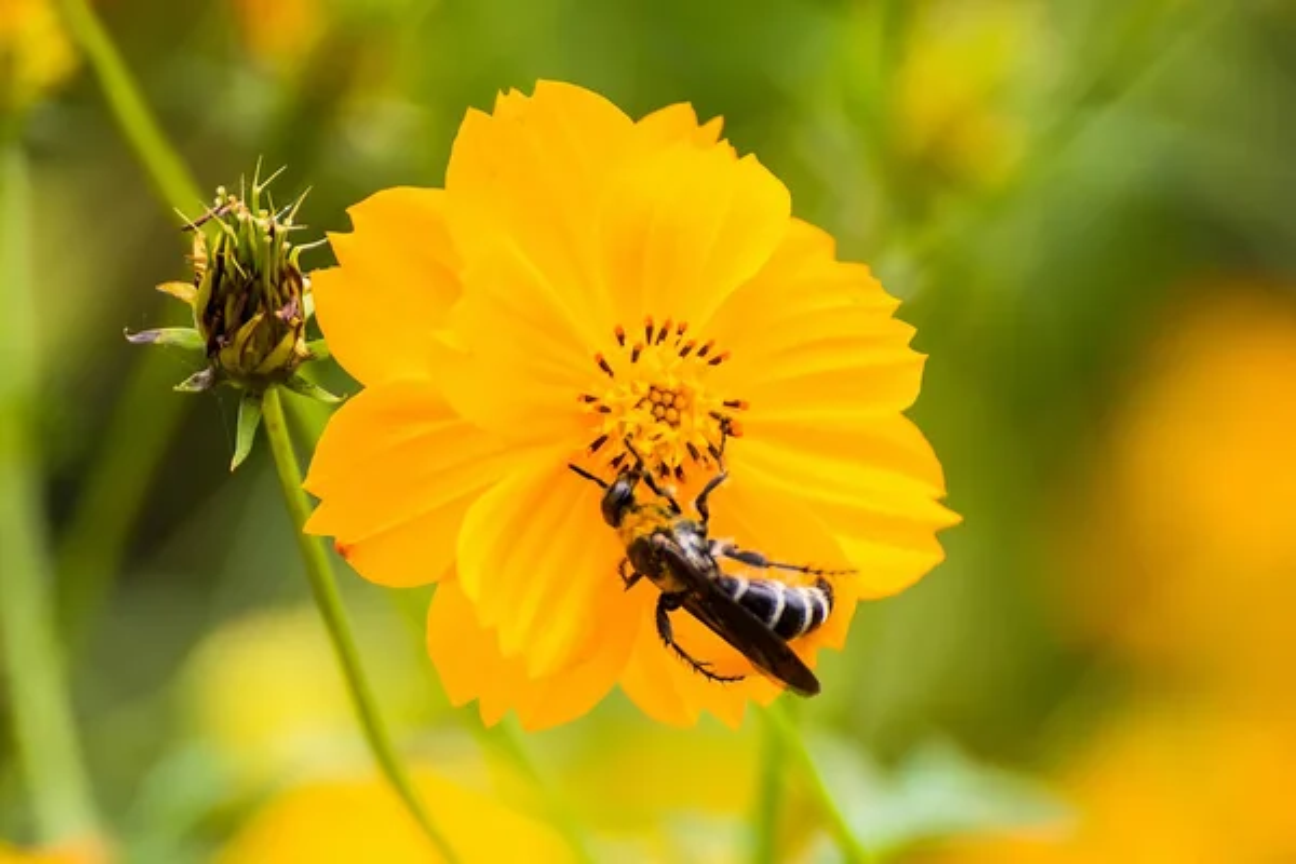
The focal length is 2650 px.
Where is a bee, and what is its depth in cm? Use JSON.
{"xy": [709, 584], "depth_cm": 21.6}
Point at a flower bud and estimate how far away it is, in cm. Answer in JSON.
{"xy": [245, 303], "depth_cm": 20.2}
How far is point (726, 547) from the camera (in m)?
0.226
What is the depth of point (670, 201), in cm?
21.7
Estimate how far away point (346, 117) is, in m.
0.297
